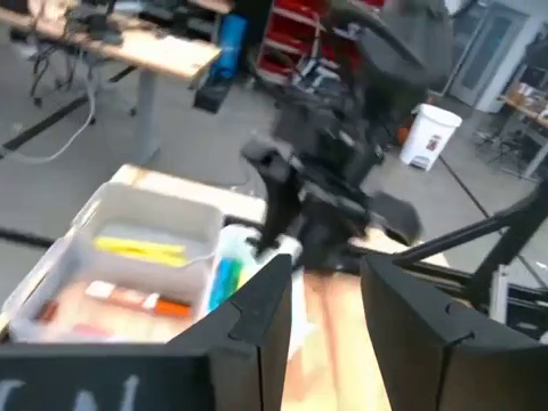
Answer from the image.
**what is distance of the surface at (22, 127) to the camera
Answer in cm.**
233.0

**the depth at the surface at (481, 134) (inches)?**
192.8

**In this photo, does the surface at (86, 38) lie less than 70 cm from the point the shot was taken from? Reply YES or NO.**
NO

